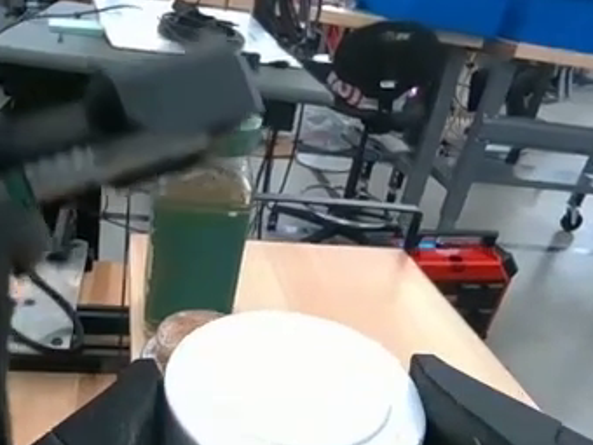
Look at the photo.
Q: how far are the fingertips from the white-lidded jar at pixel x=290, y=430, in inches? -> Roughly 1.0 in.
